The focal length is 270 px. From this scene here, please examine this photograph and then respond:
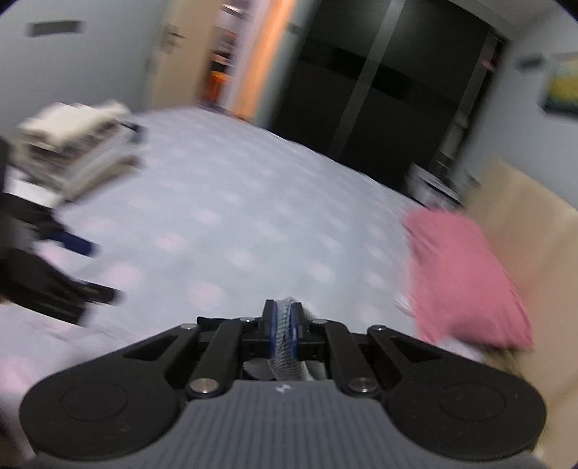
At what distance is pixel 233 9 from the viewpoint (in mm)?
3270

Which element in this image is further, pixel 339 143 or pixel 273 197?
pixel 339 143

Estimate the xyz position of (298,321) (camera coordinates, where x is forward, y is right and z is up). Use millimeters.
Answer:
(99, 5, -32)

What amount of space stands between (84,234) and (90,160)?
23.1 cm

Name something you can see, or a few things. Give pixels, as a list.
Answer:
- garment [284, 346]

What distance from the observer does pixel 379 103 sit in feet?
7.597

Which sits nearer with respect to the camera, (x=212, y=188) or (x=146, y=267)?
(x=146, y=267)

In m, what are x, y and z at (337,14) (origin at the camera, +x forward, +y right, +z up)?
(1.956, 0.531, 2.248)

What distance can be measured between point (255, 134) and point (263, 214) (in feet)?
3.063

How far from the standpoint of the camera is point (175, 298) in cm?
49.8

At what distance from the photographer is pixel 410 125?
231.3 centimetres

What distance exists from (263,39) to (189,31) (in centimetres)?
177.8

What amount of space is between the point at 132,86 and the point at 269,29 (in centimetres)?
254.7

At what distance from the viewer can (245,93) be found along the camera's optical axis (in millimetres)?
4001

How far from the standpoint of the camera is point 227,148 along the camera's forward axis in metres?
1.229

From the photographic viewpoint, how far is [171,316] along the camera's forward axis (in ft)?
1.520

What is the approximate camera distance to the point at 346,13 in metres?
1.922

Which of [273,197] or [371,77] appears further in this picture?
[371,77]
